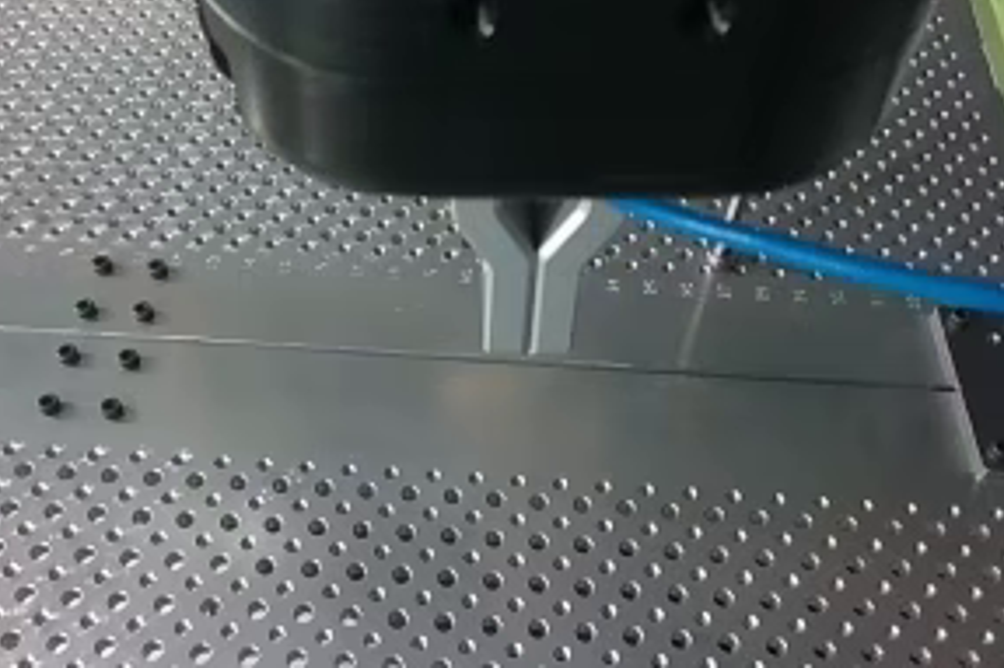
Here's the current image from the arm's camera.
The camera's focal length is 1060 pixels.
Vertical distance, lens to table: 17.3 inches
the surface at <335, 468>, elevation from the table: 0.0 inches
